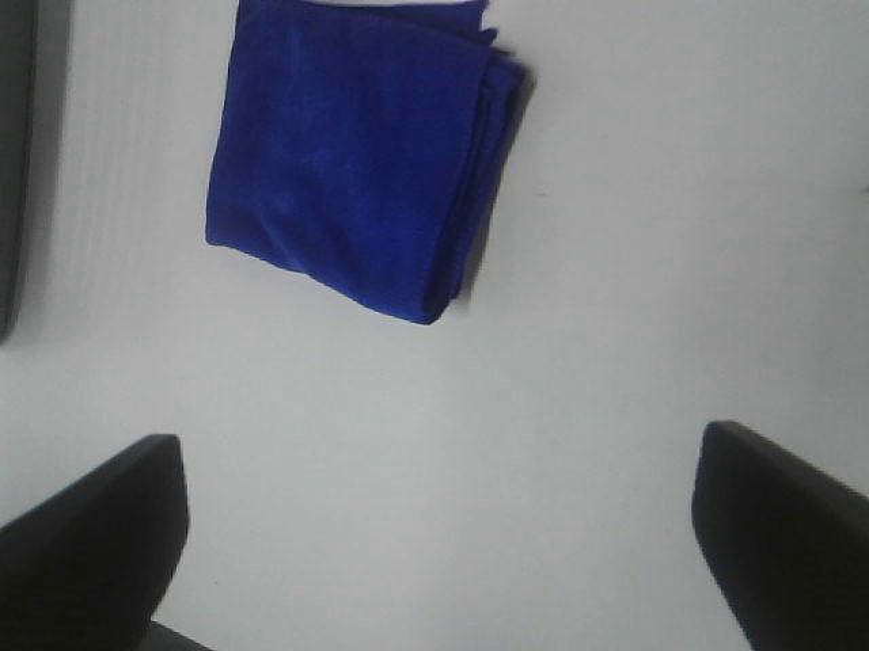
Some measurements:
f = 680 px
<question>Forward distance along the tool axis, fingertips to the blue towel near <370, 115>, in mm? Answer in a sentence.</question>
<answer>The forward distance from the fingertips along the gripper's pointing direction to the blue towel near <370, 115> is 280 millimetres.</answer>
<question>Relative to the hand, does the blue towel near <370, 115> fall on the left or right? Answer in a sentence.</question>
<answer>The lateral correction needed for the blue towel near <370, 115> is to the left.</answer>
